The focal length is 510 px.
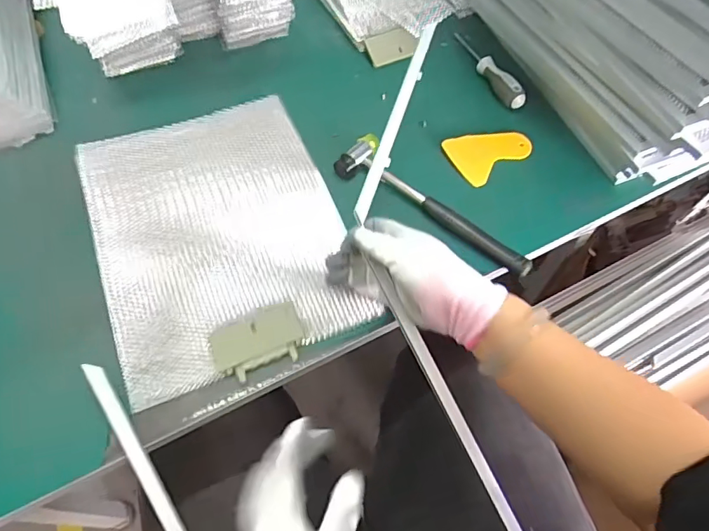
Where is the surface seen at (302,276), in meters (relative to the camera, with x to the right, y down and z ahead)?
(-0.054, 0.011, 0.524)

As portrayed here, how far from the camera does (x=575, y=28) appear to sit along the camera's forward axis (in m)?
0.53

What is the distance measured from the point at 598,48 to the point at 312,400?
0.91m

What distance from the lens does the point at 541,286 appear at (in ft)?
4.03

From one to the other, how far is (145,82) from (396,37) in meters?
0.34

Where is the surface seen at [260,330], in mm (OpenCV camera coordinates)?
(-92, 63, 494)

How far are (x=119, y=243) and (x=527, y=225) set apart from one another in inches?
18.29

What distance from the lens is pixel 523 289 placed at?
125.3 centimetres

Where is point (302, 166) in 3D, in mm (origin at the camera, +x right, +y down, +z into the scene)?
(-60, -115, 592)

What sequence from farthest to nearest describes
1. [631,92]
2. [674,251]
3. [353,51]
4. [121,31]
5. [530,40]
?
[674,251] → [353,51] → [530,40] → [121,31] → [631,92]

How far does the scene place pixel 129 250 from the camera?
1.738 ft

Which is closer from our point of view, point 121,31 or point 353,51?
point 121,31

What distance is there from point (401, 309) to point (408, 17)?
44.1cm

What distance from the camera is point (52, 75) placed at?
648 mm

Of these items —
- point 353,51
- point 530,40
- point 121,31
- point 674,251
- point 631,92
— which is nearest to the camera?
point 631,92

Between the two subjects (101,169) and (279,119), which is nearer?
(101,169)

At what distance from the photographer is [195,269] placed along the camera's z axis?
527 millimetres

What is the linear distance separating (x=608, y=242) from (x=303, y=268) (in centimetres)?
92.9

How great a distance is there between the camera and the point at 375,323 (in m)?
0.50

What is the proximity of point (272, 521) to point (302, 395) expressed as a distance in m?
0.81

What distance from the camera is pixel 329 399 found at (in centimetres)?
116.7

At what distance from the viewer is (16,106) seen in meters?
0.58
